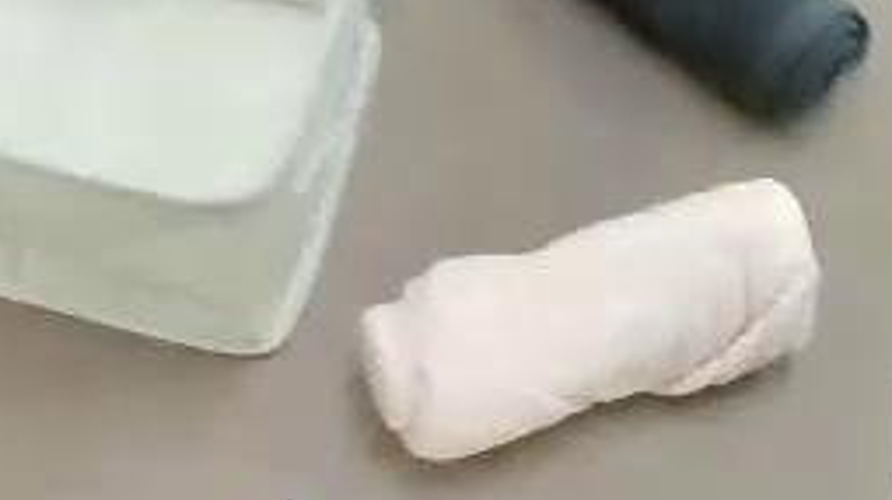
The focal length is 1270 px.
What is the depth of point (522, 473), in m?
0.59
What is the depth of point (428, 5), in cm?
72.5
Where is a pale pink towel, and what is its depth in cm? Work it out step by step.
Pixel: (676, 295)
Endpoints: (369, 383), (813, 257)
Size in the image = sqrt((813 - 369)^2 + (383 - 257)^2) = 462 px
True size: about 21.3 cm
Depth = focal length * true size / size in the image = 1270 * 21.3 / 462 = 58.6 cm
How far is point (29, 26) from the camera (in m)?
0.66
